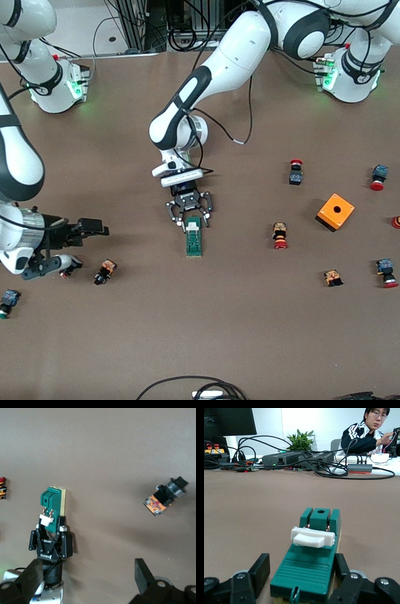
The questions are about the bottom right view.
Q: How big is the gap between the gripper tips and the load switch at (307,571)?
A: I'd put it at 1.7 inches.
